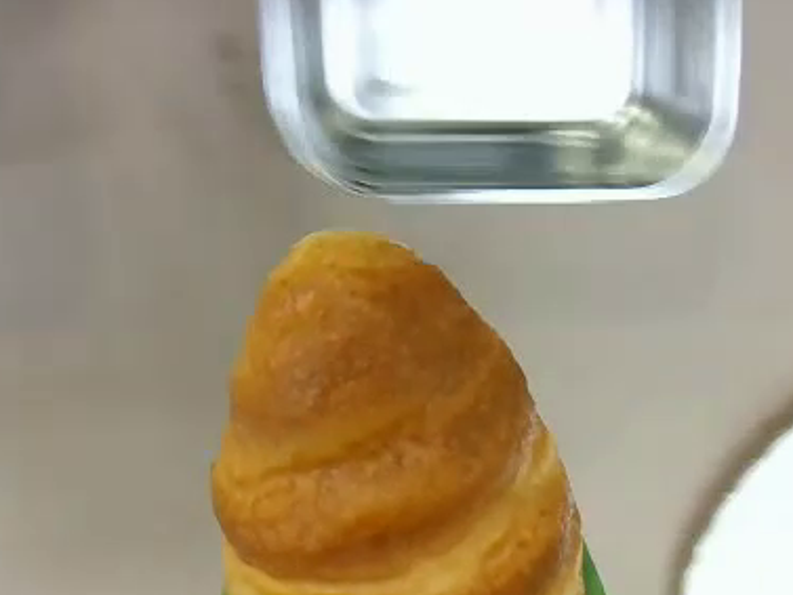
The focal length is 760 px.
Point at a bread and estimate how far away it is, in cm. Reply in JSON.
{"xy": [400, 522], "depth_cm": 9.2}
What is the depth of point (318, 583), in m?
0.10
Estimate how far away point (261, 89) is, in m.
0.24
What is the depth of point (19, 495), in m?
0.31
